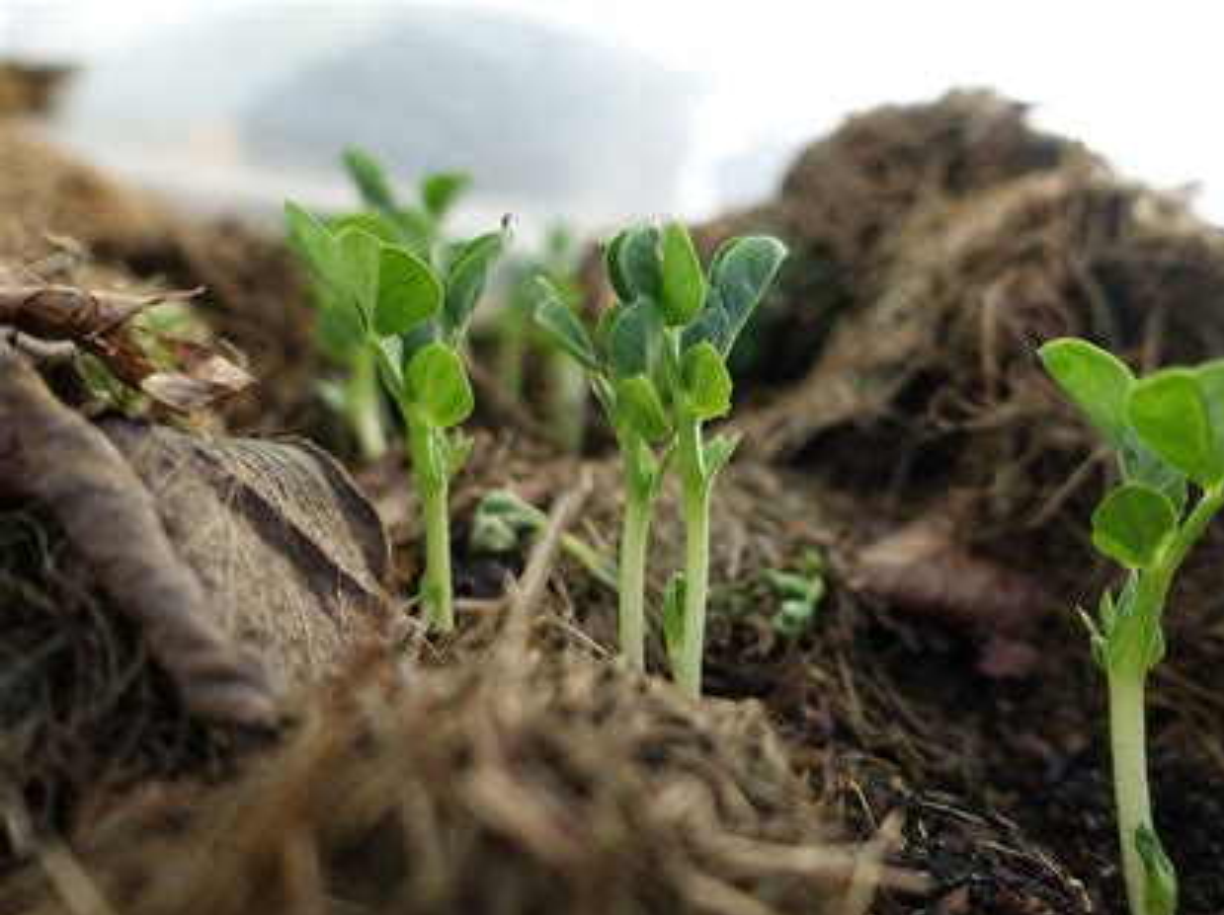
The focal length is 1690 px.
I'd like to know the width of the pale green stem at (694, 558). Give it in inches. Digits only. 0.1
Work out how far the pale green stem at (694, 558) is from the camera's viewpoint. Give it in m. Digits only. 0.230
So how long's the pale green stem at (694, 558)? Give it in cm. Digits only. 3.8
